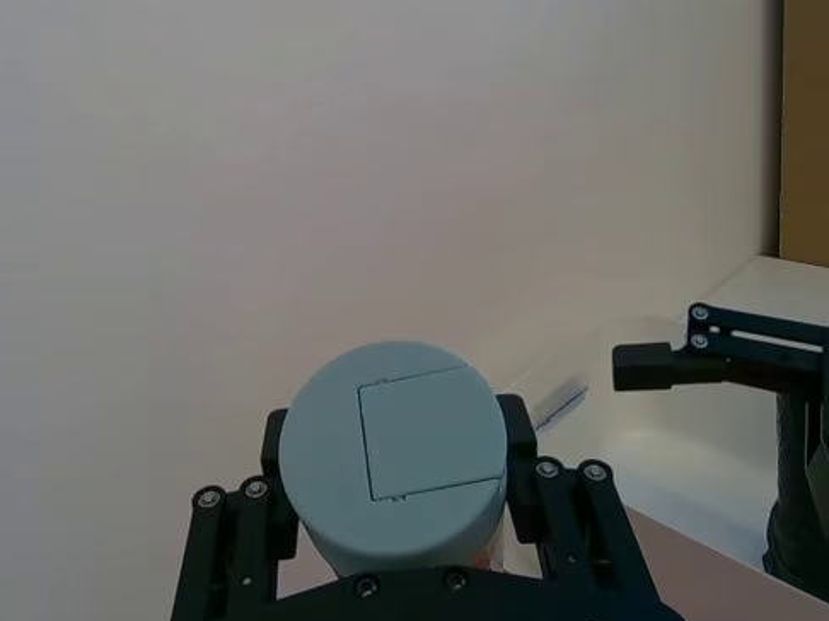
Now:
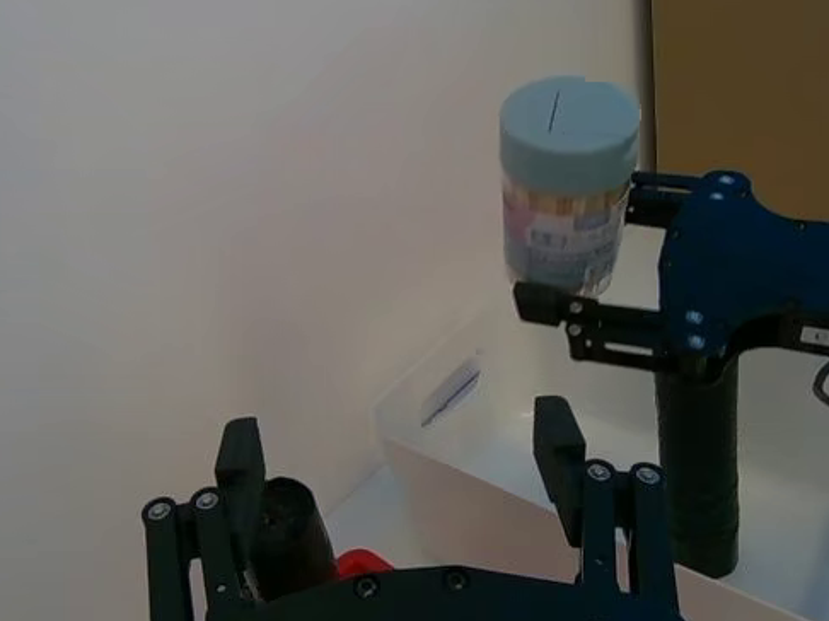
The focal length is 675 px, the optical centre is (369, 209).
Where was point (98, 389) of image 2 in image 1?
[233, 369]
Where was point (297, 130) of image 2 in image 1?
[424, 141]
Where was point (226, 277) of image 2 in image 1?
[351, 275]
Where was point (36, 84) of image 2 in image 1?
[202, 89]
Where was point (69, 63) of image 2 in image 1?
[230, 71]
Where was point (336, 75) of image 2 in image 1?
[463, 91]
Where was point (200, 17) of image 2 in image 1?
[344, 33]
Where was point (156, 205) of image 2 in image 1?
[294, 204]
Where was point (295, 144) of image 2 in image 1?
[422, 154]
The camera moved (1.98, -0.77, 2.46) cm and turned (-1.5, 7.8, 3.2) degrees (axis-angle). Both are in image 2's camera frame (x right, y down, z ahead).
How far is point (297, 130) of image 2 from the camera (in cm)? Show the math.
Match in image 1: (424, 141)
Lens distortion: small
Corrected for the turn = (424, 141) rotated by (1.5, -7.8, -3.2) degrees = (328, 123)
Shift in x = 328 - 297 = 31 px
Pixels from centre = 328 - 369 = -41 px
Depth = (focal length · move right - pixels from centre · move ahead) / shift = (675 · 1.98 - (-41) · 2.46) / 31 = (1336.5 - (-100.86)) / 31 = 1437.36 / 31 = 46.4 cm
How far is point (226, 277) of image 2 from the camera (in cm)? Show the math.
Match in image 1: (351, 275)
Lens distortion: small
Corrected for the turn = (351, 275) rotated by (1.5, -7.8, -3.2) degrees = (262, 261)
Shift in x = 262 - 226 = 36 px
Pixels from centre = 262 - 369 = -107 px
Depth = (focal length · move right - pixels from centre · move ahead) / shift = (675 · 1.98 - (-107) · 2.46) / 36 = (1336.5 - (-263.22)) / 36 = 1599.72 / 36 = 44.4 cm
